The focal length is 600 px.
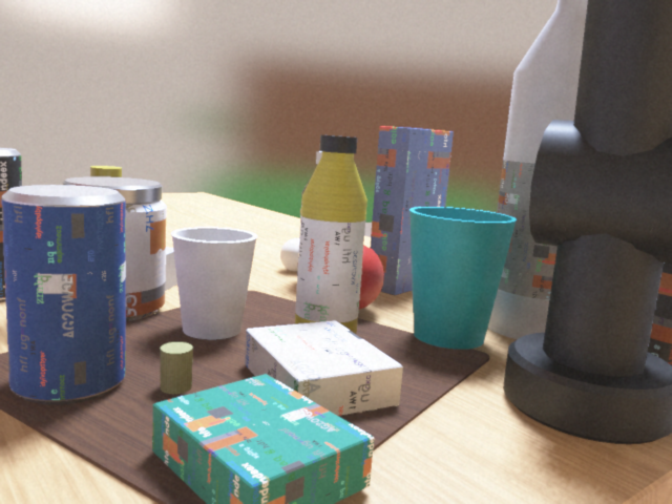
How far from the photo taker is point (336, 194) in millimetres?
465

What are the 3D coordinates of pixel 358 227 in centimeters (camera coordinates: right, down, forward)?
(1.8, -2.0, 47.8)

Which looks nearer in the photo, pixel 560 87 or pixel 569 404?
pixel 569 404

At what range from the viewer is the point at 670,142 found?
332 mm

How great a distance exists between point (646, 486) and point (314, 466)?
18.1 centimetres

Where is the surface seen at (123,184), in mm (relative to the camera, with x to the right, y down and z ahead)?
(-174, -56, 489)

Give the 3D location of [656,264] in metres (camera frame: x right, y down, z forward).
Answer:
(0.192, 0.007, 0.356)

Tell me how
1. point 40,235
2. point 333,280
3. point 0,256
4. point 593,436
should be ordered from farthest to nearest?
1. point 0,256
2. point 333,280
3. point 593,436
4. point 40,235

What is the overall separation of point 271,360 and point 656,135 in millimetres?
261

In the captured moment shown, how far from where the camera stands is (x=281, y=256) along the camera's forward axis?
27.96 inches

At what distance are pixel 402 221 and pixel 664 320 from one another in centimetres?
26.8

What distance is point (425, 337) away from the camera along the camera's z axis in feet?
1.628

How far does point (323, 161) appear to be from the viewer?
475 mm

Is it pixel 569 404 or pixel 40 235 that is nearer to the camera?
pixel 40 235

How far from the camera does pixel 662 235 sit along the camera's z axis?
33.4cm

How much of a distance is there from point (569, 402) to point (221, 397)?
204 mm

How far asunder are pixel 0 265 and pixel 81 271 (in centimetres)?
24.0

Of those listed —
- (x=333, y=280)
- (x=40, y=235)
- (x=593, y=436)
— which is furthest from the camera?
(x=333, y=280)

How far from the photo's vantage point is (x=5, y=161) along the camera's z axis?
509 millimetres

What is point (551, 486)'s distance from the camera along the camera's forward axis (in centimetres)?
30.4

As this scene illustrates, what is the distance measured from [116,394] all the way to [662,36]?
371mm

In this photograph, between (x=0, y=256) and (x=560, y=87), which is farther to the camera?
(x=0, y=256)

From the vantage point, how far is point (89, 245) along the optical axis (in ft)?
1.096
